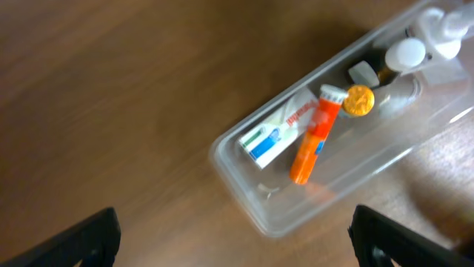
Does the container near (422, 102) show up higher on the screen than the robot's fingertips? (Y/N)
Y
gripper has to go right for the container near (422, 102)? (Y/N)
Y
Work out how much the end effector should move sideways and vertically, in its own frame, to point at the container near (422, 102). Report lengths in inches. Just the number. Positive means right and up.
11.0, -1.7
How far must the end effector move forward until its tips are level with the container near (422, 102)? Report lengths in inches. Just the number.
10.7
